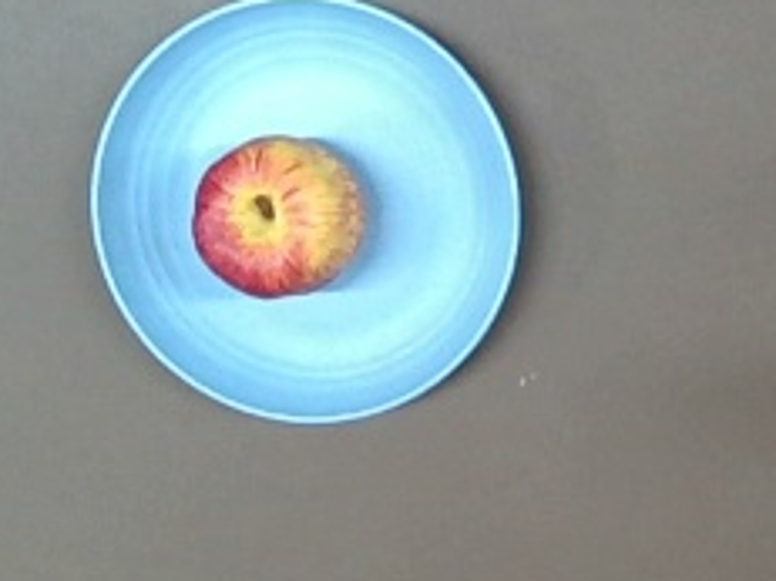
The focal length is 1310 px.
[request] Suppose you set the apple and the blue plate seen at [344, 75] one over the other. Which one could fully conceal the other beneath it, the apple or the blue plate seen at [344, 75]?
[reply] the blue plate
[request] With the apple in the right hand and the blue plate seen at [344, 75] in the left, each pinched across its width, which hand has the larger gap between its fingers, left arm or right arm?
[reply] left arm
